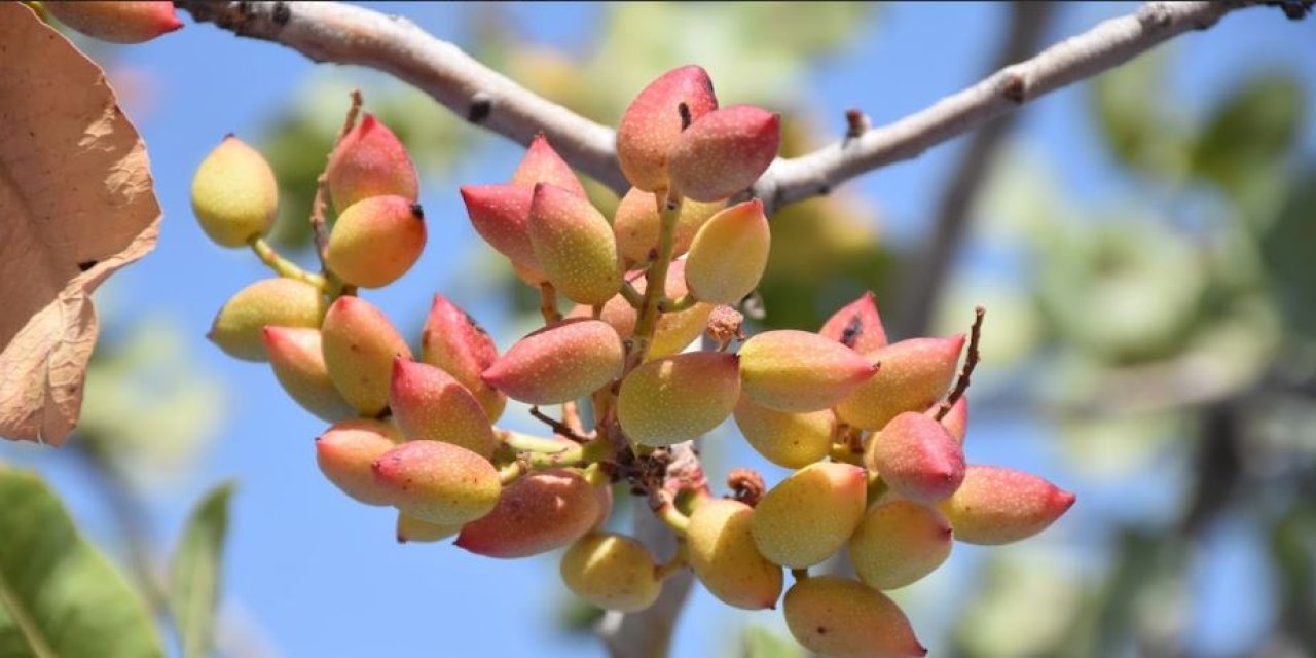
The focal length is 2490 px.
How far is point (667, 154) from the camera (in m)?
0.350
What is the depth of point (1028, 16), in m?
0.614
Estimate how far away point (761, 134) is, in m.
0.339
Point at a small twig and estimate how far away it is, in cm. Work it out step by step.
Location: (324, 186)
Opposite edges: (321, 268), (353, 89)
Apparent size = √((353 − 321)² + (268 − 89)²) = 182 px
Physical size ≈ 2.9 cm
Depth = focal length × physical size ÷ apparent size = 2490 × 2.9 ÷ 182 = 39.7 cm
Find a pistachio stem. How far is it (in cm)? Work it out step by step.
Location: (656, 283)
Opposite edges: (633, 369), (675, 195)
Apparent size = √((675 − 633)² + (369 − 195)²) = 179 px
Physical size ≈ 2.5 cm
Depth = focal length × physical size ÷ apparent size = 2490 × 2.5 ÷ 179 = 34.8 cm
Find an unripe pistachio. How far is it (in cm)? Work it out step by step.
Location: (535, 516)
Opposite edges: (461, 546), (593, 491)
Apparent size = √((593 − 461)² + (546 − 491)²) = 143 px
Physical size ≈ 2.1 cm
Depth = focal length × physical size ÷ apparent size = 2490 × 2.1 ÷ 143 = 36.6 cm
